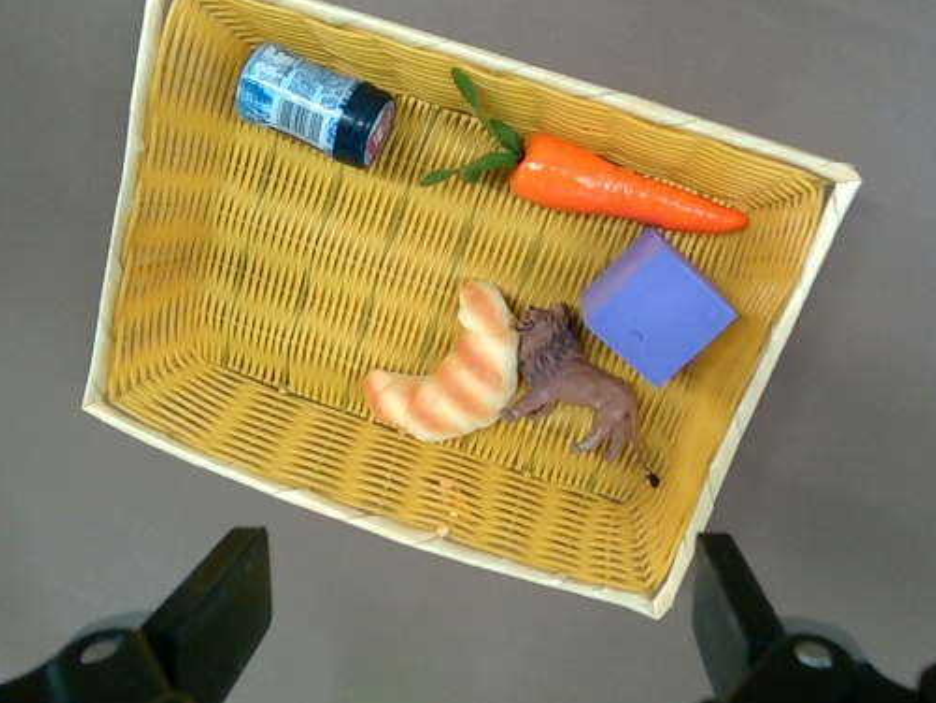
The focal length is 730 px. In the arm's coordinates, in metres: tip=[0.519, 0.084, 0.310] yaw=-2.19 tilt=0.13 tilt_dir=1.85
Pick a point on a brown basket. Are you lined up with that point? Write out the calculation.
Brown basket: at (277, 272)
Spot straight below the gripper: (555, 273)
Gap right in the image ~ -0.185 m
Gap up in the image ~ -0.001 m
Image right, in the arm's axes = (cos(yaw), sin(yaw)) = (cos(-2.19), sin(-2.19)) = (-0.580, -0.814)
Image up, in the arm's axes = (-sin(yaw), cos(yaw)) = (0.814, -0.580)
Move = gap right * image right + gap up * image up = -0.185 * (-0.580, -0.814) + (-0.001) * (0.814, -0.580) = (0.106, 0.151) m
New position = tip + move = (0.519, 0.084) + (0.106, 0.151) = (0.625, 0.235) m
Length of the move = sqrt(0.106**2 + 0.151**2) = 0.184 m
Lined up (within 0.02 m)? 0.184 >= 0.02, so no
